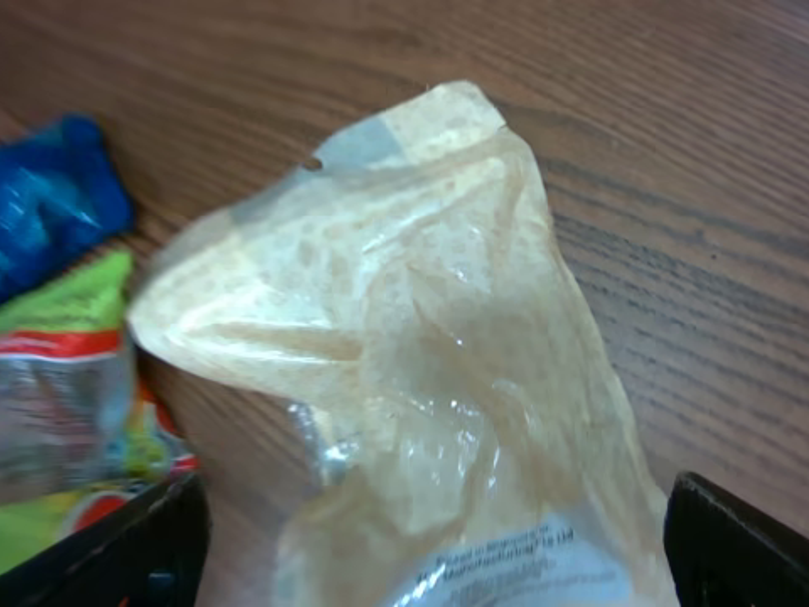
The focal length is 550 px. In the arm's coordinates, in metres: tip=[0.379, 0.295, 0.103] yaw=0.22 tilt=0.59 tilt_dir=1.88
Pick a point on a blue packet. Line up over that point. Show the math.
Blue packet: pixel (7, 213)
Spot straight below the gripper: (448, 457)
Gap right in the picture: about -0.167 m
Gap up in the picture: about 0.082 m
Picture right, in the arm's axes = (cos(yaw), sin(yaw)) = (cos(0.22), sin(0.22)) = (0.976, 0.218)
Picture up, in the arm's axes = (-sin(yaw), cos(yaw)) = (-0.218, 0.976)
Move = gap right * picture right + gap up * picture up = -0.167 * (0.976, 0.218) + 0.082 * (-0.218, 0.976) = (-0.181, 0.044) m
Goal = tip + move = (0.379, 0.295) + (-0.181, 0.044) = (0.198, 0.339) m
Distance to move = sqrt((-0.181)^2 + 0.044^2) = 0.186 m
Lined up before moving (within 0.02 m)? 0.186 >= 0.02, so no
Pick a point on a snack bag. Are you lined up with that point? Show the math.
Snack bag: pixel (366, 295)
Spot straight below the gripper: (448, 457)
Gap right in the picture: about -0.027 m
Gap up in the picture: about 0.048 m
Picture right, in the arm's axes = (cos(yaw), sin(yaw)) = (cos(0.22), sin(0.22)) = (0.976, 0.218)
Picture up, in the arm's axes = (-sin(yaw), cos(yaw)) = (-0.218, 0.976)
Move = gap right * picture right + gap up * picture up = -0.027 * (0.976, 0.218) + 0.048 * (-0.218, 0.976) = (-0.037, 0.041) m
Goal = tip + move = (0.379, 0.295) + (-0.037, 0.041) = (0.342, 0.336) m
Distance to move = sqrt((-0.037)^2 + 0.041^2) = 0.055 m
Lined up (within 0.02 m)? 0.055 >= 0.02, so no
